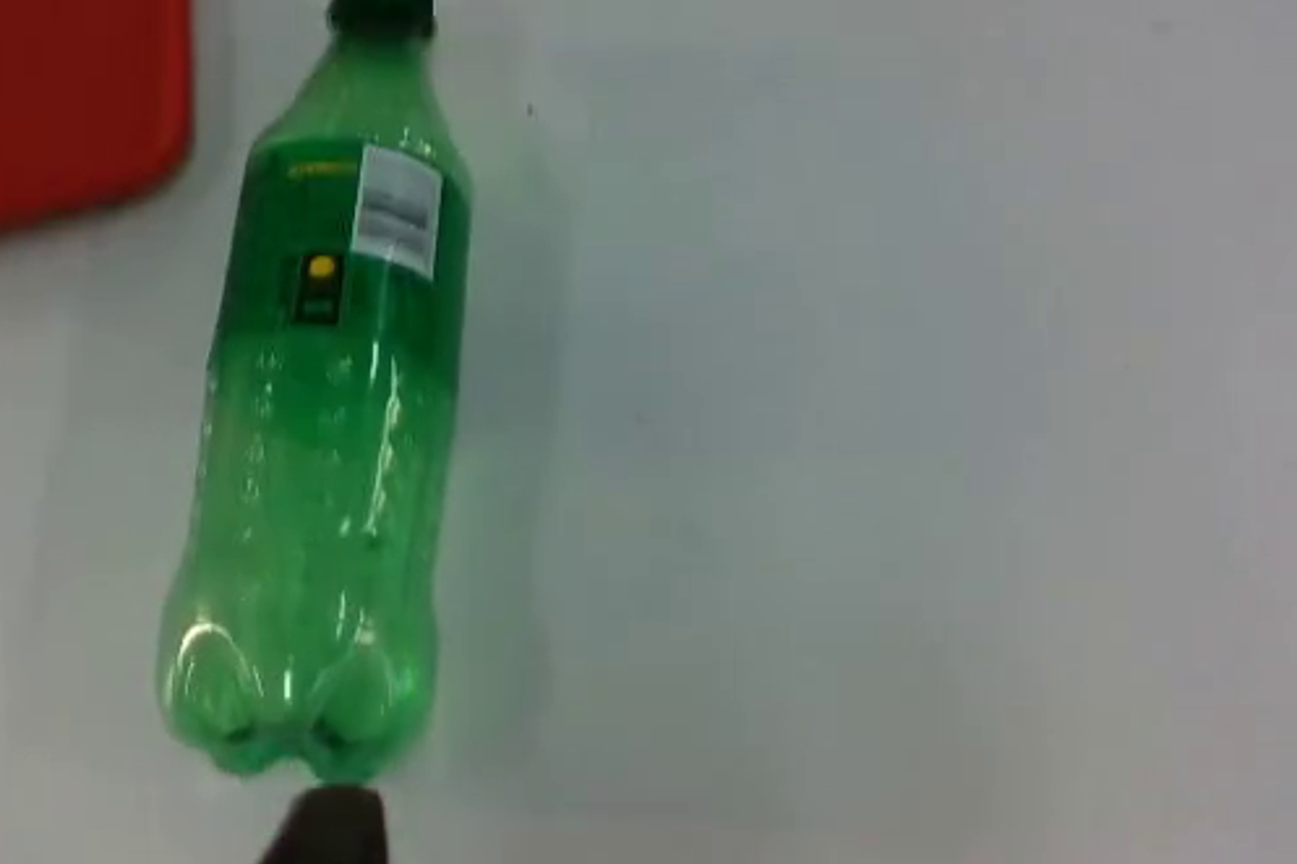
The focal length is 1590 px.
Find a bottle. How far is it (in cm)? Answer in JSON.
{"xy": [296, 635], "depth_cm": 34.7}
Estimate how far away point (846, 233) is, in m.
0.463
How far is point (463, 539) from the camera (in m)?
0.416
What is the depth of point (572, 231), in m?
0.464
